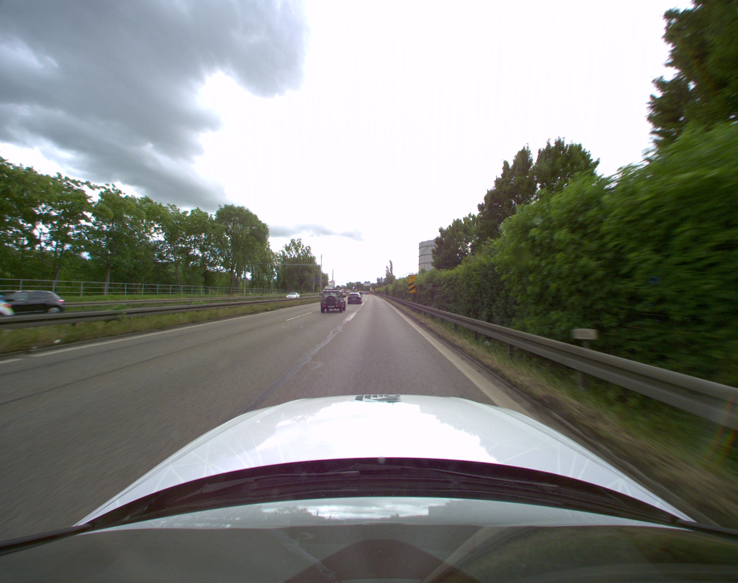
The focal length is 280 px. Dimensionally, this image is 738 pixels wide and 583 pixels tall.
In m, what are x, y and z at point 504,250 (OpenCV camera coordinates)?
(2.89, -0.85, 6.11)

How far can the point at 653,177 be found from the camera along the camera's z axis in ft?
11.0

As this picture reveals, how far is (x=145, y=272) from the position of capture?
117 feet

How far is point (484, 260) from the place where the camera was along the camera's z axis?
875cm

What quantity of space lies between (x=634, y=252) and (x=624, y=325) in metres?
1.12

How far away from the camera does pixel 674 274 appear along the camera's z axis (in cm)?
307

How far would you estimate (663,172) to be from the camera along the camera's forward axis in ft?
10.7

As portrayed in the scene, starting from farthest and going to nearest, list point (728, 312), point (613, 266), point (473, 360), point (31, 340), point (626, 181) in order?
point (31, 340), point (473, 360), point (613, 266), point (626, 181), point (728, 312)

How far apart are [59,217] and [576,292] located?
39.4 meters

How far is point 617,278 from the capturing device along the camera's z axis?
3895 millimetres

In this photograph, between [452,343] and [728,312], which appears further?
[452,343]

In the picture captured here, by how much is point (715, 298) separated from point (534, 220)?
304 centimetres

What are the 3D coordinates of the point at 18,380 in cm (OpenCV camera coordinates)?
(-628, 159, 488)

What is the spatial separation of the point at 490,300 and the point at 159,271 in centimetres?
4895

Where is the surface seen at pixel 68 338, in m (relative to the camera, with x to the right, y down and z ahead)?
(-8.95, 1.41, 8.09)

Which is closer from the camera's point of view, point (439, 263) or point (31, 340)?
point (31, 340)

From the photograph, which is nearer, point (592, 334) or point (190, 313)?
point (592, 334)

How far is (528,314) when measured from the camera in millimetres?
5806

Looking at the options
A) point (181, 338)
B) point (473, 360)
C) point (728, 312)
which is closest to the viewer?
point (728, 312)

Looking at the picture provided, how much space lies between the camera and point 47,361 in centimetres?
632

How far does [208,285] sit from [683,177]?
56240mm

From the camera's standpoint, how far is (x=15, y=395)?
418 centimetres

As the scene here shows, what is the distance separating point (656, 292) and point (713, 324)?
54 cm
